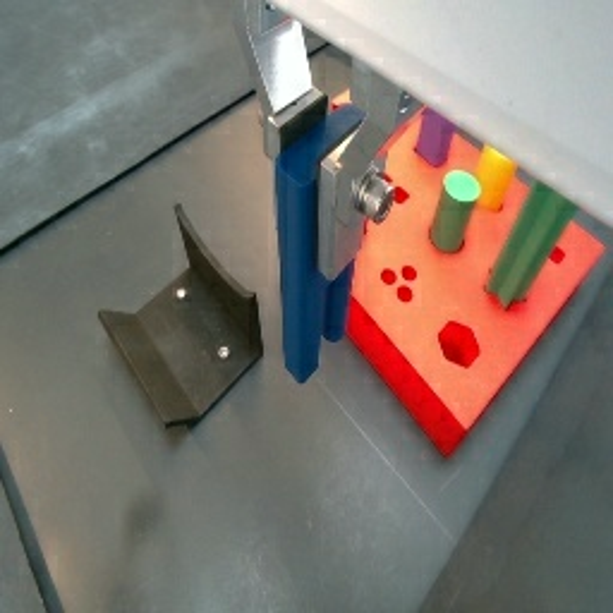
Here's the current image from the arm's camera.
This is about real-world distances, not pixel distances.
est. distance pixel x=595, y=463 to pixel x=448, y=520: 11.0 centimeters
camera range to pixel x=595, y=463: 27.1 centimeters
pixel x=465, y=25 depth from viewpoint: 6.4 centimeters
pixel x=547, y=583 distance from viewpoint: 23.4 centimeters
